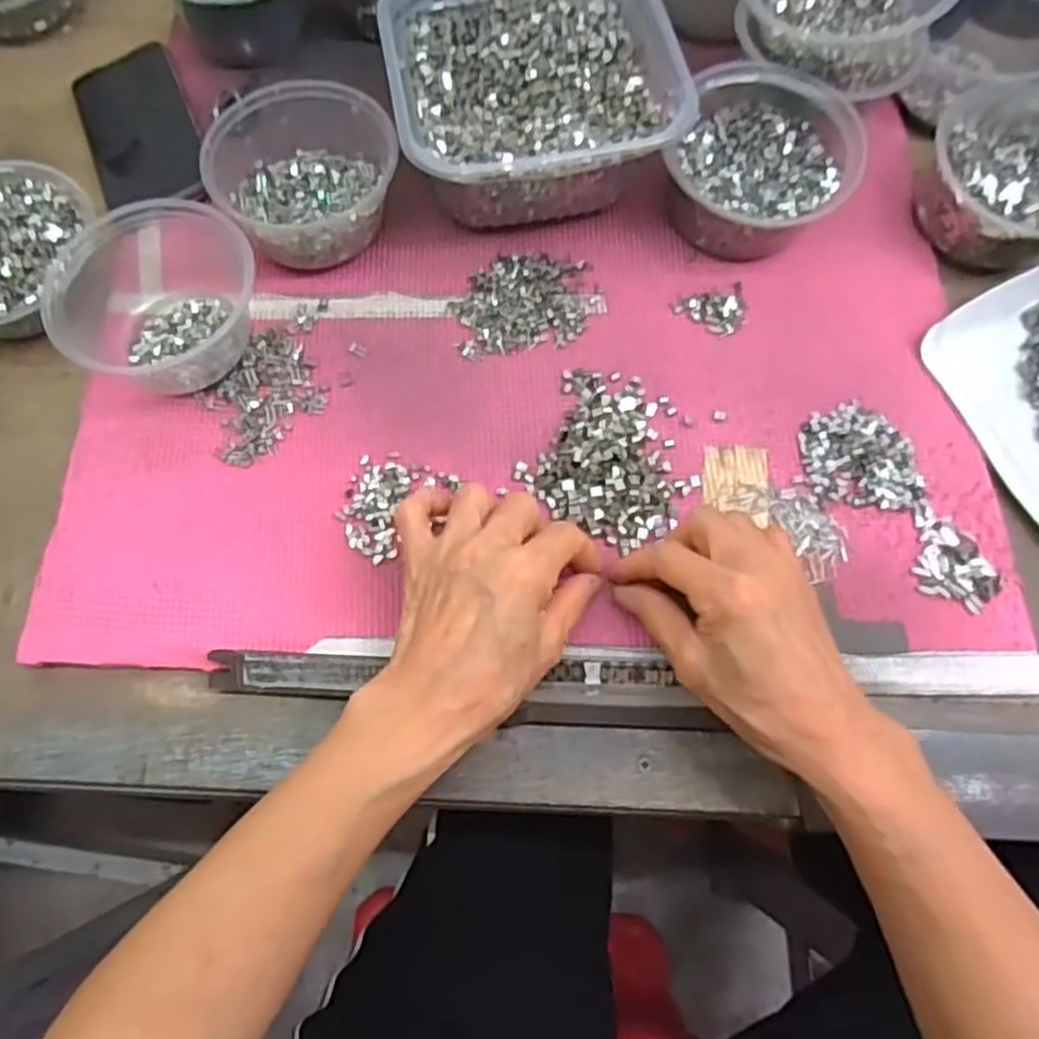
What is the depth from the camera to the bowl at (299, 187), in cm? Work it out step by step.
Edges: (200, 166), (397, 166)
Real size across the view ≈ 12.4 cm
Size in pixels = 397 − 200 = 197 px
Focal length ≈ 760 px
Distance = focal length × real size ÷ size in pixels = 760 × 12.4 ÷ 197 = 47.8 cm
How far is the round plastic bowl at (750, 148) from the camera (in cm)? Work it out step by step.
Edges: (662, 159), (867, 159)
Real size across the view ≈ 12.6 cm
Size in pixels = 867 − 662 = 205 px
Distance = focal length × real size ÷ size in pixels = 760 × 12.6 ÷ 205 = 46.7 cm
